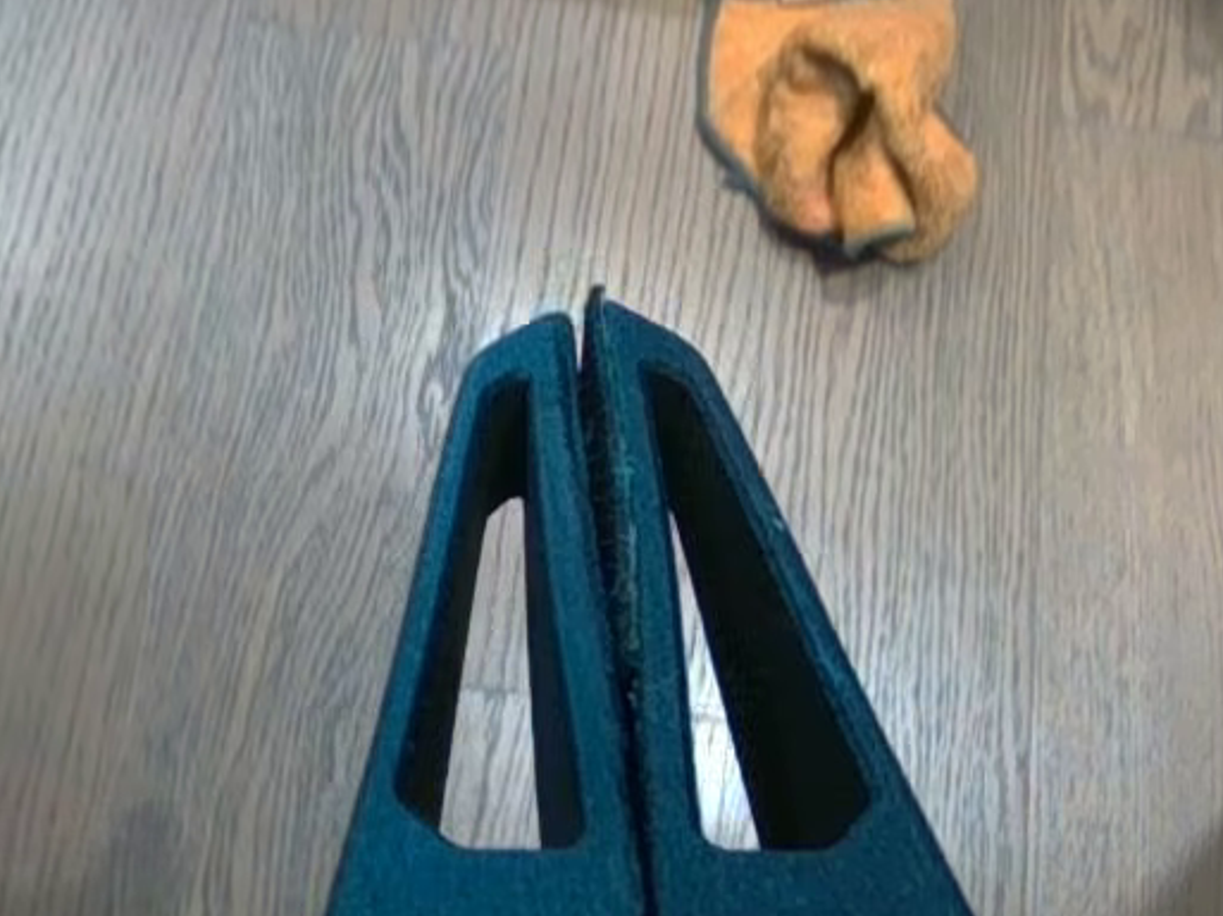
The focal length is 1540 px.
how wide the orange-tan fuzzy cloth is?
Just about 10.8 centimetres.
